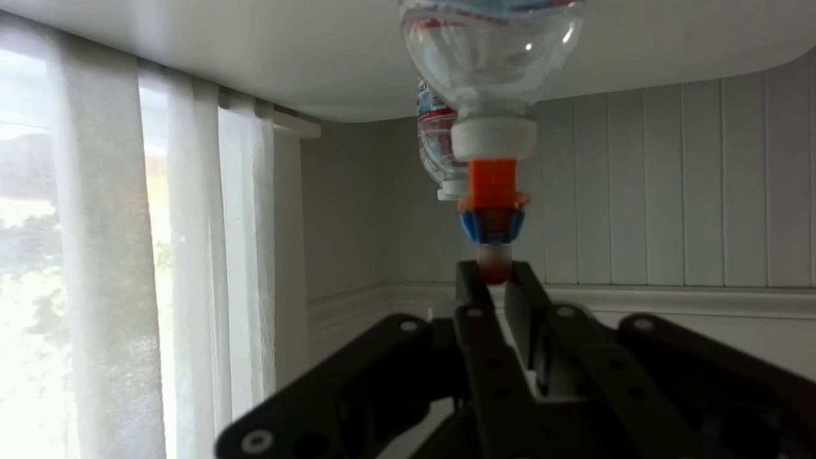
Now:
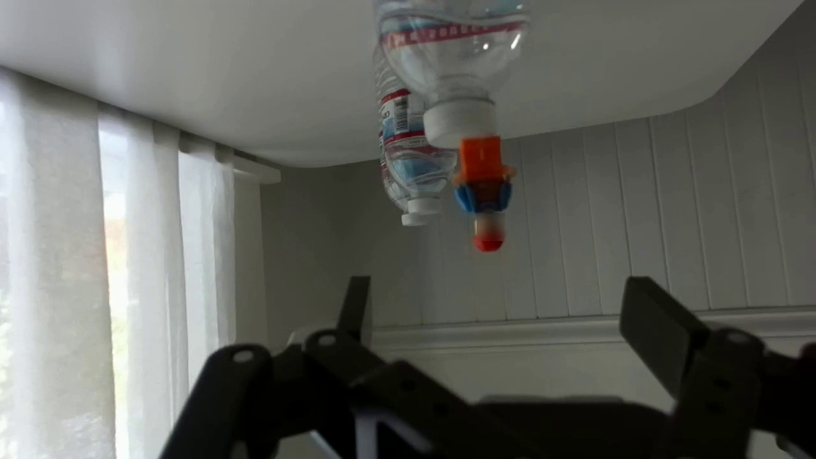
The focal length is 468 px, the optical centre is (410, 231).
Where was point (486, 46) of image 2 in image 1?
[529, 46]
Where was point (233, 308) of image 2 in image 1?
[272, 264]
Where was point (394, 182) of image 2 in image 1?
[429, 158]
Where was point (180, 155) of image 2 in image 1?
[219, 112]
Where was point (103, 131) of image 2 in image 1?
[143, 88]
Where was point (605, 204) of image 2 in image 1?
[662, 171]
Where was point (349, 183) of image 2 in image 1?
[390, 138]
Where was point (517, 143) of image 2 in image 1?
[569, 101]
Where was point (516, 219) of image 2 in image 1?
[563, 182]
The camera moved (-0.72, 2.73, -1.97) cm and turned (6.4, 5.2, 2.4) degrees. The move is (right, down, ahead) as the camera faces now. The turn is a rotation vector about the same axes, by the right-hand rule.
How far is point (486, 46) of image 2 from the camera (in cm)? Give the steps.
Match in image 1: (529, 46)
Lens distortion: small
Without the rotation = (529, 46) rotated by (-6.4, -5.2, -2.4) degrees = (475, 103)
Parallax in y = 103 − 46 = 57 px
Pixels from centre = 103 − 231 = -128 px
Depth = (focal length × move down − pixels from centre × move ahead) ÷ parallax = (468 × 2.73 − (-128) × (-1.97)) ÷ 57 = (1277.64 − 252.16) ÷ 57 = 1025.48 ÷ 57 = 18.0 cm
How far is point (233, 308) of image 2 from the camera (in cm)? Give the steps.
Match in image 1: (272, 264)
Lens distortion: small
Without the rotation = (272, 264) rotated by (-6.4, -5.2, -2.4) degrees = (225, 326)
Parallax in y = 326 − 308 = 18 px
Pixels from centre = 326 − 231 = 95 px
Depth = (focal length × move down − pixels from centre × move ahead) ÷ parallax = (468 × 2.73 − 95 × (-1.97)) ÷ 18 = (1277.64 − (-187.15)) ÷ 18 = 1464.79 ÷ 18 = 81.4 cm
